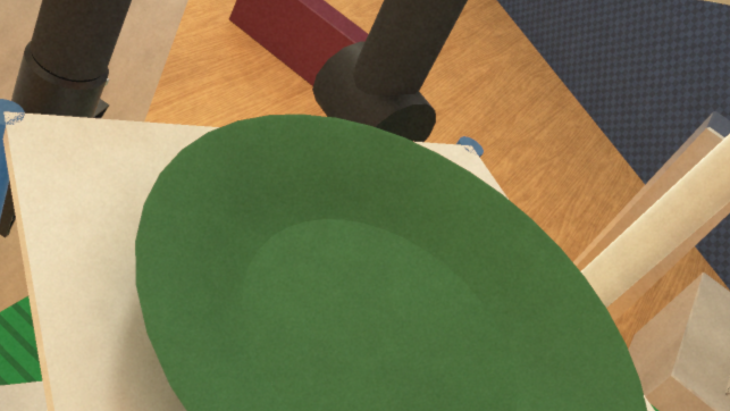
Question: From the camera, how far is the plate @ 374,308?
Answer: approx. 0.31 meters

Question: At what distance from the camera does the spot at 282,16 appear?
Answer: approx. 2.55 meters

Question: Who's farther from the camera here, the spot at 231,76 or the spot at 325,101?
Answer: the spot at 231,76

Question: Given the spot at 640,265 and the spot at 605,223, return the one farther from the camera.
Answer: the spot at 605,223

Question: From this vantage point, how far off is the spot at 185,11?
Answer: approx. 2.58 meters

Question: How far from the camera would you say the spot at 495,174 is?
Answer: approx. 2.73 meters

